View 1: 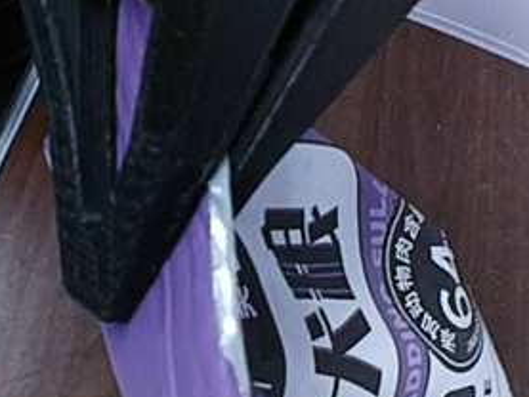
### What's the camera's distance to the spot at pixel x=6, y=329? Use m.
0.32 metres

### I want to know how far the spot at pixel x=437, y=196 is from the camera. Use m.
0.44 metres

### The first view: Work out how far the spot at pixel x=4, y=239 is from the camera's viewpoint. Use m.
0.34 metres

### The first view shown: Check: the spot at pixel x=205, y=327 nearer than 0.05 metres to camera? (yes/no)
no

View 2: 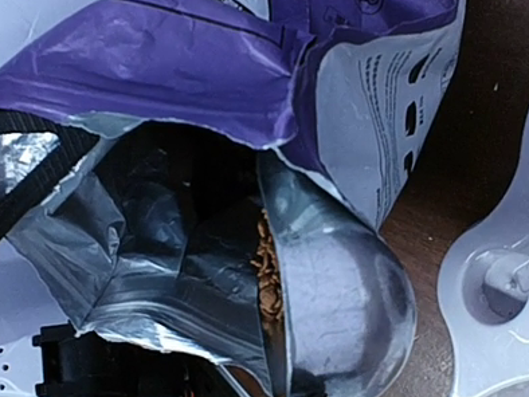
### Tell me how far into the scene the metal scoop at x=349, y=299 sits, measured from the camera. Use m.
0.09 metres

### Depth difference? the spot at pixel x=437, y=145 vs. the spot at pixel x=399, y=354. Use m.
0.17 metres

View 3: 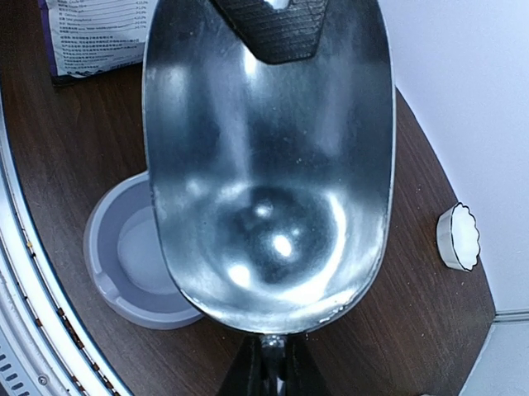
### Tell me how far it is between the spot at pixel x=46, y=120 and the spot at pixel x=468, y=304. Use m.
0.82 metres

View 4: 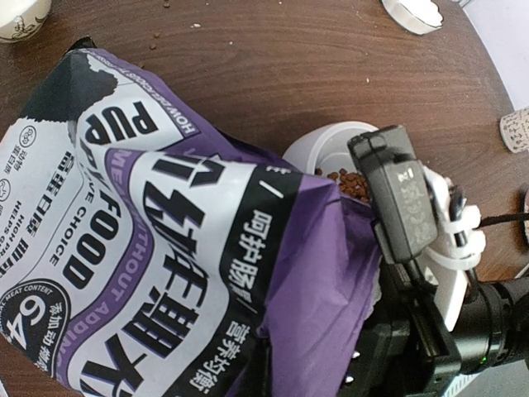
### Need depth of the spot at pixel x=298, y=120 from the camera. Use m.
0.32 metres

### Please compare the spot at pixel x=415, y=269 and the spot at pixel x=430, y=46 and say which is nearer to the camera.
the spot at pixel x=415, y=269

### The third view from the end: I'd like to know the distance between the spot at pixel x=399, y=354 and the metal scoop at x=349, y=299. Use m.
0.02 metres

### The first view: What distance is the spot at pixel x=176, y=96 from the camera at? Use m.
0.08 metres

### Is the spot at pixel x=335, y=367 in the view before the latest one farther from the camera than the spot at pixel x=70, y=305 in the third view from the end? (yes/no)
yes

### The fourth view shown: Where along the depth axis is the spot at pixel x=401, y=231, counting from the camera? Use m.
0.10 metres

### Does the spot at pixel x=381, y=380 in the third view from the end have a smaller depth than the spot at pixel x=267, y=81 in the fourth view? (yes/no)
yes

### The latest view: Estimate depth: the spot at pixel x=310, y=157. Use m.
0.26 metres

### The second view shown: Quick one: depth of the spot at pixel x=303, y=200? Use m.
0.11 metres

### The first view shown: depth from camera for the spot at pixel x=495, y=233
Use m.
0.44 metres

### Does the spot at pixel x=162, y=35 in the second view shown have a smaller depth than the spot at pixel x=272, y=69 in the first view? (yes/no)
no

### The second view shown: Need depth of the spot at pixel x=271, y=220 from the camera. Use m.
0.11 metres

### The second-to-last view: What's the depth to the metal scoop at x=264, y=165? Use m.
0.12 metres

